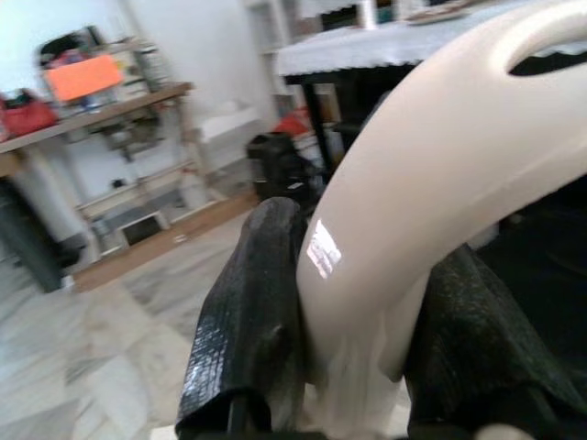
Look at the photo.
How far off is the spot at [365, 382] from whoever took this picture? Its depth is about 7.2 cm.
Along the viewing direction, how far away is the spot at [501, 159]? That's 6.8 cm.
So how far away from us is the spot at [545, 246] in this picture? The depth is 88.2 cm.
What's the distance between the spot at [501, 159] and the spot at [545, 246]? Straight line: 99.6 cm.
Between the spot at [341, 412] and the spot at [564, 263], which is nearer the lens? The spot at [341, 412] is closest.
